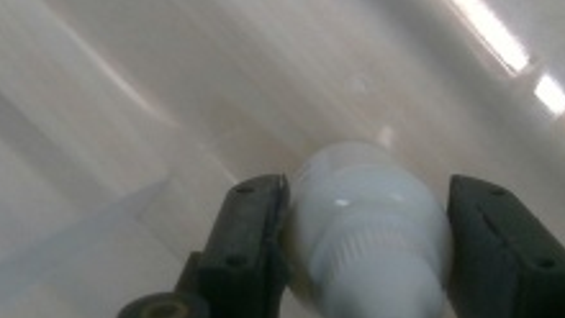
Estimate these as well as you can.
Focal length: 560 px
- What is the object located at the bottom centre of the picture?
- It is a white bottle with a ridged section.
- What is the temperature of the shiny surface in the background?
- The temperature of the surface cannot be determined from the photo.
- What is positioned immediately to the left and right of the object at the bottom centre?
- The black fingers of a gripper are next to it on both sides.
- Is it the case that the small white bottle near (368, 252) lies farther from the camera than the surface at (242, 78)? Reply YES or NO.
- NO
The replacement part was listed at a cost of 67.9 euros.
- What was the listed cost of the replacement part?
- 67.9 euros
